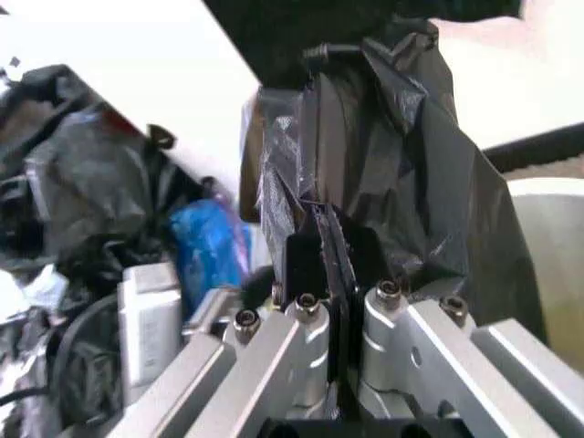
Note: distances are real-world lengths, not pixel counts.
straight-line distance point [497, 153] to point [90, 419]	0.821 m
point [81, 101] range from camera	0.759 m
distance camera to point [87, 304]	0.559 m
depth reading for point [497, 153]	0.494 m
distant one of point [228, 75], point [513, 91]	point [228, 75]
depth of point [90, 419]	0.562 m
range point [228, 75] to point [81, 101]	0.506 m
sensor-to-point [85, 258] distance	0.535 m
